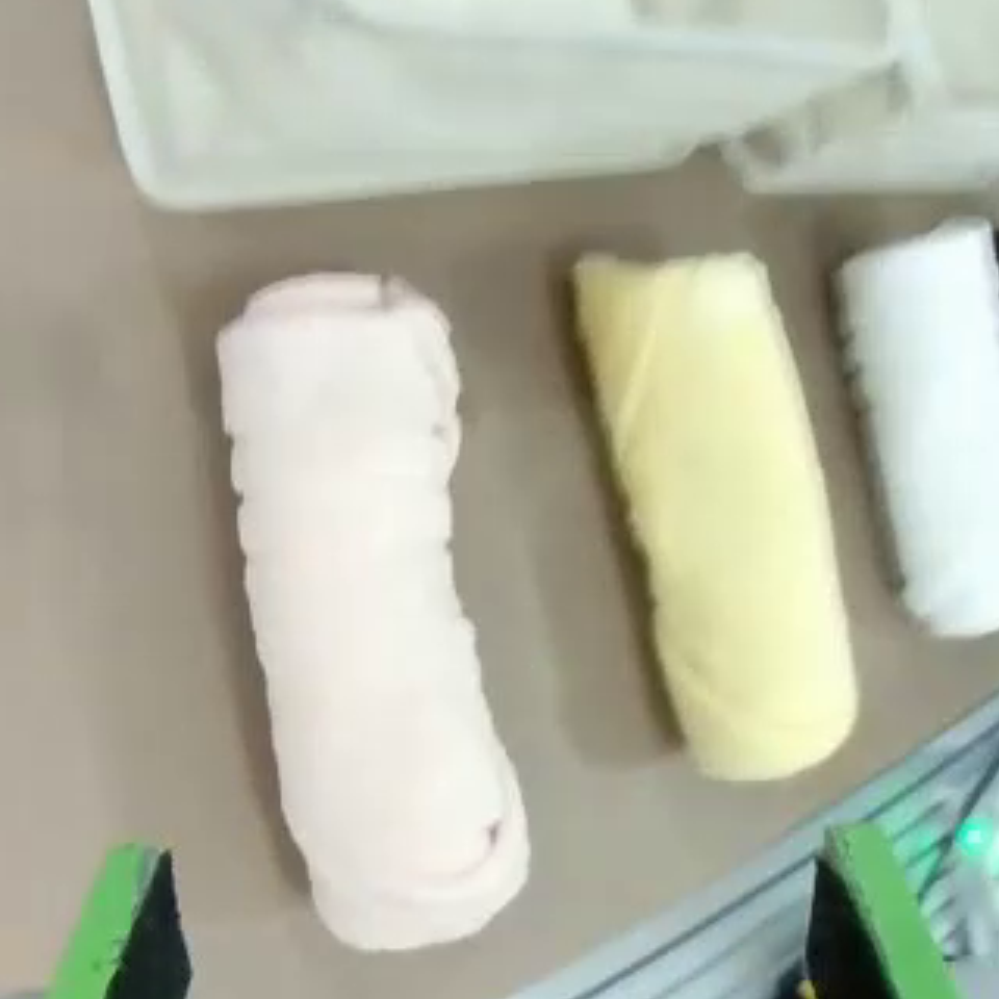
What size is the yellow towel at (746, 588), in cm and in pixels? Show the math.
True size ≈ 20.7 cm
Opposite edges: (667, 263), (792, 773)
Apparent size = sqrt((792 - 667)^2 + (773 - 263)^2) = 525 px
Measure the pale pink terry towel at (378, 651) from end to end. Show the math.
True size ≈ 21.2 cm
Opposite edges: (320, 274), (423, 944)
Apparent size = sqrt((423 - 320)^2 + (944 - 274)^2) = 678 px
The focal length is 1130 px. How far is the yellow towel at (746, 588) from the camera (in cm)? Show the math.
Depth = focal length * true size / apparent size = 1130 * 20.7 / 525 = 44.6 cm
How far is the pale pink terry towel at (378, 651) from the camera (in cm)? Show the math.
Depth = focal length * true size / apparent size = 1130 * 21.2 / 678 = 35.3 cm
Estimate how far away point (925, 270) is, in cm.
52.6
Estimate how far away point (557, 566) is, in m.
0.459
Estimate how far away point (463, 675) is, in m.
0.352
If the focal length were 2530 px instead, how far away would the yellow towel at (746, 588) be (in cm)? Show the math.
Depth = focal length * true size / apparent size = 2530 * 20.7 / 525 = 99.8 cm
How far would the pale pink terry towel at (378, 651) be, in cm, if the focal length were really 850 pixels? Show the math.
Depth = focal length * true size / apparent size = 850 * 21.2 / 678 = 26.6 cm
